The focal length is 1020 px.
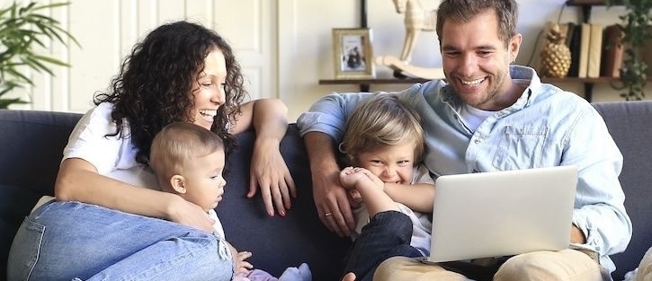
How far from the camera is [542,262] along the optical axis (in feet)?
6.21

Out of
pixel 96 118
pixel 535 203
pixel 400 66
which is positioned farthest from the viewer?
pixel 400 66

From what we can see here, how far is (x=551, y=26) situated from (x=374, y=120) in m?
2.26

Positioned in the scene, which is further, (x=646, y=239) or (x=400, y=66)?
(x=400, y=66)

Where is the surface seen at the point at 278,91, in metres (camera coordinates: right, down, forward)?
(-0.21, -0.22, 4.54)

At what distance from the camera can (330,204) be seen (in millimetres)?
2341

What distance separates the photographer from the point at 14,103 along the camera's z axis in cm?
427

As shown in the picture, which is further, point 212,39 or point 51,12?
point 51,12

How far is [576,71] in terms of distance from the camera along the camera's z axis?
14.4 feet

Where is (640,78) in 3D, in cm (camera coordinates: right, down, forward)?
(135, -27, 434)

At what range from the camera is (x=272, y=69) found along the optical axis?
4.54 meters

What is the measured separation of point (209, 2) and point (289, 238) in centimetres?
230

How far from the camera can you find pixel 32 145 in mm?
2475

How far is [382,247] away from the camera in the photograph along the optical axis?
2.15 metres

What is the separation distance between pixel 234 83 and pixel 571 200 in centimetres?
94

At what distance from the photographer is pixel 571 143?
2.28m

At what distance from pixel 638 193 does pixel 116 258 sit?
1.25m

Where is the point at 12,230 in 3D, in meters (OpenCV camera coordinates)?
(-0.71, 0.20, 2.30)

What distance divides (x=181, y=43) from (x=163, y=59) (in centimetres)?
6

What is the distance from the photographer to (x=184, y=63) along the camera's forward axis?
2.36 m

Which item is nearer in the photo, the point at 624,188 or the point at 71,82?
the point at 624,188

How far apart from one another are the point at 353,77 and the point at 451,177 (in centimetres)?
255

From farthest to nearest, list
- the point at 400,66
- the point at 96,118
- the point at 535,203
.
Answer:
the point at 400,66, the point at 96,118, the point at 535,203
